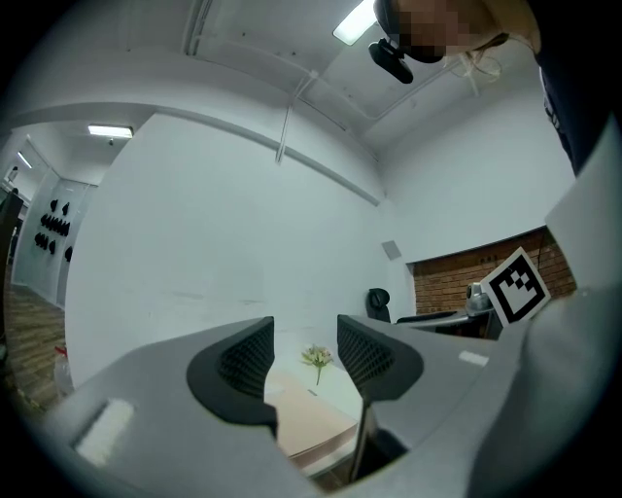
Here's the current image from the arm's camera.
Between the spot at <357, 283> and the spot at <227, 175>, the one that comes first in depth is the spot at <227, 175>.
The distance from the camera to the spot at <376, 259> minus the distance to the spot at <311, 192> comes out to 283 millimetres.
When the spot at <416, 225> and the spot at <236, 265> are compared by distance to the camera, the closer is the spot at <236, 265>.
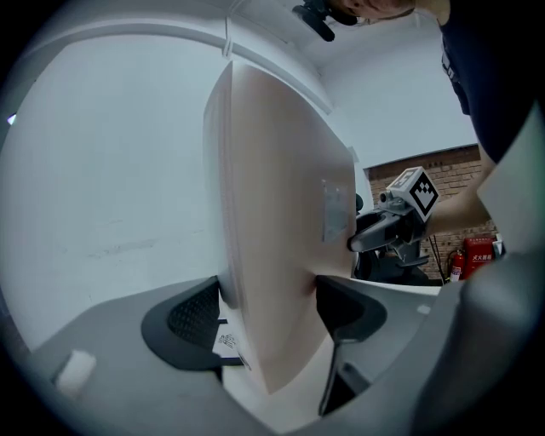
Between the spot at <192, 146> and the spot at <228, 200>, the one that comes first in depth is the spot at <228, 200>.
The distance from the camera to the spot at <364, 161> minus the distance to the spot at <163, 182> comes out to 879 millimetres.
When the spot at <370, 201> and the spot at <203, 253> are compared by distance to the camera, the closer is the spot at <203, 253>.
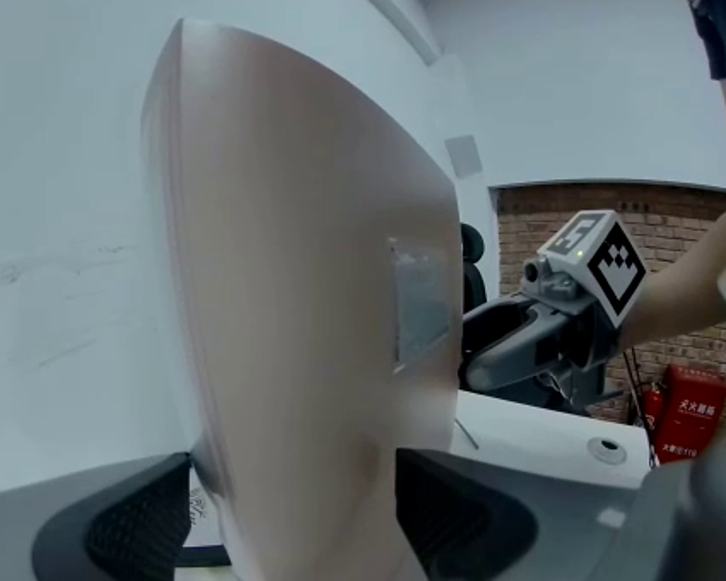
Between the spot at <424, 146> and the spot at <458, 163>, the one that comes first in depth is the spot at <424, 146>.
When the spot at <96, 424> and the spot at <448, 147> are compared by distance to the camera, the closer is the spot at <96, 424>.
